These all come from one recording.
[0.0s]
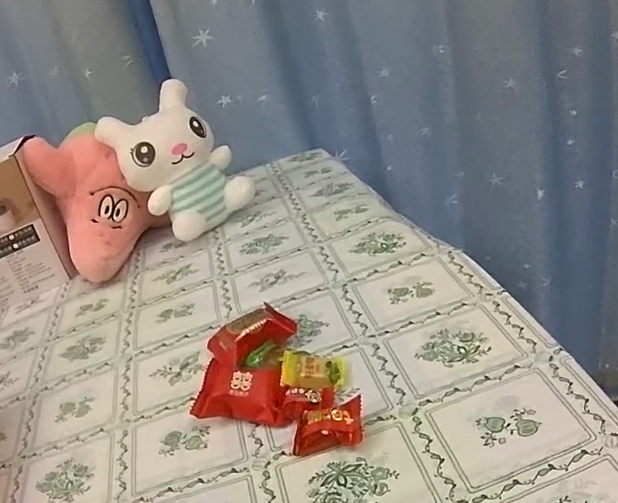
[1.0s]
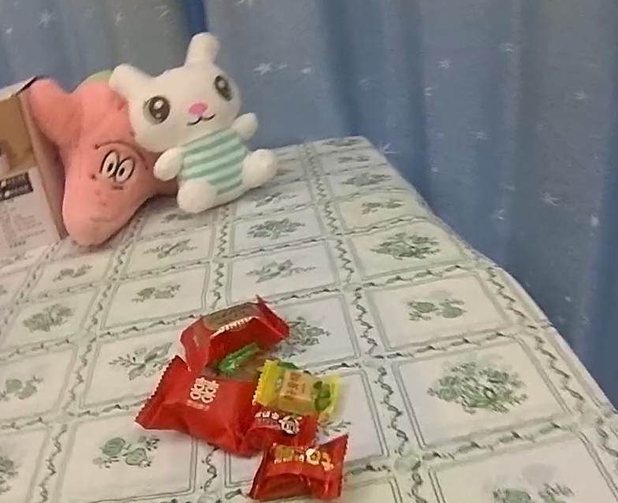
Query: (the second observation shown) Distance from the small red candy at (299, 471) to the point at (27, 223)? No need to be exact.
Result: roughly 51 centimeters
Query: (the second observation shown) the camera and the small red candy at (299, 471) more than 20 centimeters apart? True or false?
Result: true
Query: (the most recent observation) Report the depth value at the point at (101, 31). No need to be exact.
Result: roughly 81 centimeters
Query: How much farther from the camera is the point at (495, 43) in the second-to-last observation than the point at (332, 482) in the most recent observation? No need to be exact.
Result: 60 centimeters
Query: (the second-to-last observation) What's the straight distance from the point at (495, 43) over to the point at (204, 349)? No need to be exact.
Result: roughly 67 centimeters
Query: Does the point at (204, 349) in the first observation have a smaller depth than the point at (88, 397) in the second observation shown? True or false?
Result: false
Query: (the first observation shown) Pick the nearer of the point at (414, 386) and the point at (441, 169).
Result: the point at (414, 386)
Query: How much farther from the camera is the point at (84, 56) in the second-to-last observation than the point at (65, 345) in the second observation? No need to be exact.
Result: 38 centimeters
